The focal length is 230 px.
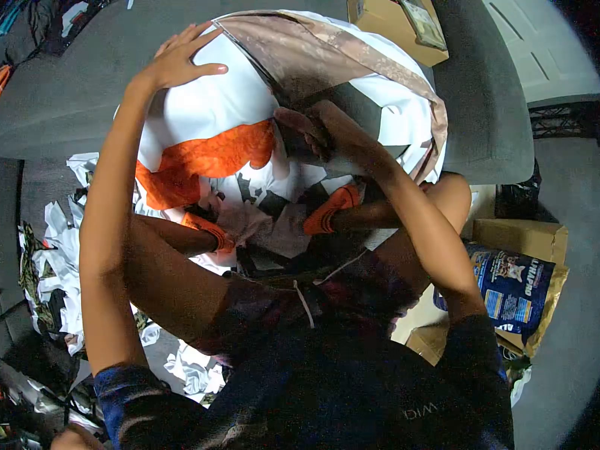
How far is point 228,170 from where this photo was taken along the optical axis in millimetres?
586

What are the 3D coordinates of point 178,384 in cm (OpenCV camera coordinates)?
(-52.1, 70.6, 72.9)

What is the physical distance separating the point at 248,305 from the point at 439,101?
504 millimetres

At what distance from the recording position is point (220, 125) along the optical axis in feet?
1.064

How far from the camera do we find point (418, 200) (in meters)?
0.265

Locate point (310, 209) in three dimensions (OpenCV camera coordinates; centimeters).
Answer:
(3.3, -5.1, 74.0)

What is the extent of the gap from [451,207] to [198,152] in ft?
1.833

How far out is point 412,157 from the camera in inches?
15.25

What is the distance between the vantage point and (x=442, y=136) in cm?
34.6

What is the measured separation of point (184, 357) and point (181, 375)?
3.86 inches

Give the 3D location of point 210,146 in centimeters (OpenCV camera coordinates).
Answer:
(-17.1, -15.4, 40.7)

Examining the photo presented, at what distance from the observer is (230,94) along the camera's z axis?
292mm

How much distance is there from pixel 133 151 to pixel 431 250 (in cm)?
39.2

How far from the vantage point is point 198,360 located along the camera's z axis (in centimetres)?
70.6

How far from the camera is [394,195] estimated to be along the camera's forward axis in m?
0.281

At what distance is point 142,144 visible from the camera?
0.349 meters
